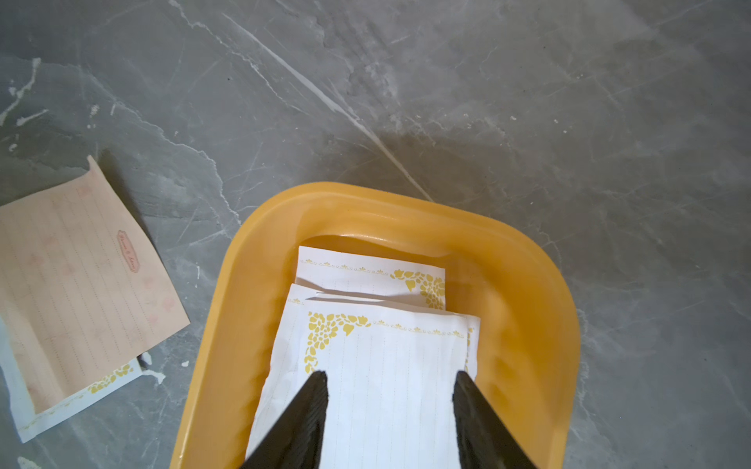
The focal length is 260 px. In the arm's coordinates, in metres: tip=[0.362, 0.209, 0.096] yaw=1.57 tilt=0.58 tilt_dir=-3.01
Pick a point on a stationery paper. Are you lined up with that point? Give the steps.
Stationery paper: pixel (90, 301)
Going straight down, the gripper lands at: (393, 343)
Offset right in the picture ≈ -0.235 m
Offset up in the picture ≈ 0.013 m
Picture right, in the arm's axes = (cos(yaw), sin(yaw)) = (cos(1.57), sin(1.57)) = (0.001, 1.000)
Picture up, in the arm's axes = (-sin(yaw), cos(yaw)) = (-1.000, 0.001)
Move = offset right * picture right + offset up * picture up = -0.235 * (0.001, 1.000) + 0.013 * (-1.000, 0.001) = (-0.013, -0.235) m
Target = tip + move = (0.362, 0.209) + (-0.013, -0.235) = (0.349, -0.026) m
Distance to move = sqrt((-0.013)^2 + (-0.235)^2) = 0.235 m
Lined up (within 0.02 m)? 0.235 >= 0.02, so no
